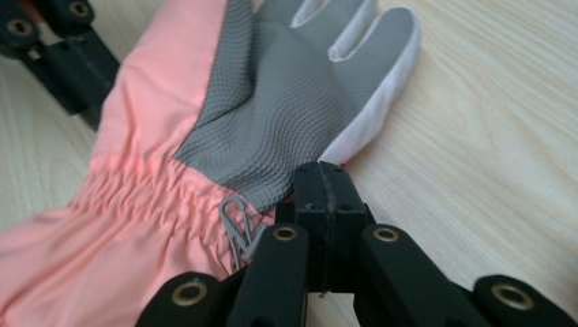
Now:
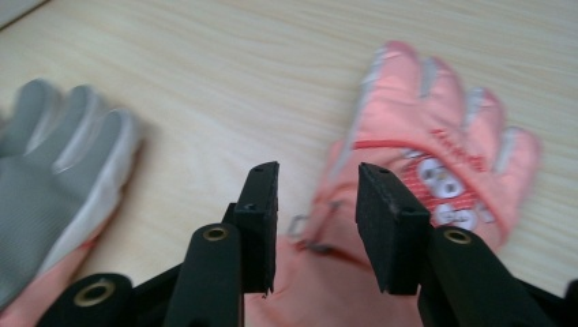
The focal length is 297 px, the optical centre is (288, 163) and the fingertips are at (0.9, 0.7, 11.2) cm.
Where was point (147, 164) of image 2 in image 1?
[408, 91]
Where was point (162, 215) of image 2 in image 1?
[423, 162]
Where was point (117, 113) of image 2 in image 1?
[408, 12]
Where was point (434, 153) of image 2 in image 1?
out of view
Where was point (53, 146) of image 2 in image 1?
[325, 27]
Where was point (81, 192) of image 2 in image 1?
[355, 96]
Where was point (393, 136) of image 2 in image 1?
out of view
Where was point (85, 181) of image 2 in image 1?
[361, 84]
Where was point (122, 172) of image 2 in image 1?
[398, 89]
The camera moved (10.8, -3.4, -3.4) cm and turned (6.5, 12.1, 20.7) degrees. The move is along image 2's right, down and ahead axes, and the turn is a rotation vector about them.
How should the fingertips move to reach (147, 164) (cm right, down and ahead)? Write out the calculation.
In image 1: (408, 91)
Lens distortion: small
Without the rotation = (408, 91) rotated by (-6.5, -12.1, -20.7) degrees = (315, 104)
Shift in x = 315 − 147 = 168 px
Pixels from centre = 315 − 288 = 27 px
Depth = (focal length × move right − pixels from centre × move ahead) / shift = (297 × 10.8 − 27 × (-3.4)) / 168 = (3207.6 − (-91.8)) / 168 = 3299.4 / 168 = 19.6 cm
Right of the camera = (x − centre x) × depth / focal length = (147 − 288) × 19.6 / 297 = -9.3 cm
Down from the camera = (y − centre y) × depth / focal length = (164 − 163) × 19.6 / 297 = 0.1 cm
From the fingertips = (right, down, depth) − fingertips = (-9.3, 0.1, 19.6) − (0.9, 0.7, 11.2) = (-10.2, -0.6, 8.4) cm
If I closed now, would that point be between the fingertips? no
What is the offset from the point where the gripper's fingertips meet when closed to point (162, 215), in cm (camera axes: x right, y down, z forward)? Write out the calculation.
In image 1: (423, 162)
Lens distortion: small
Without the rotation = (423, 162) rotated by (-6.5, -12.1, -20.7) degrees = (352, 160)
Shift in x = 352 − 162 = 190 px
Pixels from centre = 352 − 288 = 64 px
Depth = (focal length × move right − pixels from centre × move ahead) / shift = (297 × 10.8 − 64 × (-3.4)) / 190 = (3207.6 − (-217.6)) / 190 = 3425.2 / 190 = 18.0 cm
Right of the camera = (x − centre x) × depth / focal length = (162 − 288) × 18.0 / 297 = -7.6 cm
Down from the camera = (y − centre y) × depth / focal length = (215 − 163) × 18.0 / 297 = 3.2 cm
From the fingertips = (right, down, depth) − fingertips = (-7.6, 3.2, 18.0) − (0.9, 0.7, 11.2) = (-8.5, 2.5, 6.8) cm
If I closed now, would that point be between the fingertips? no
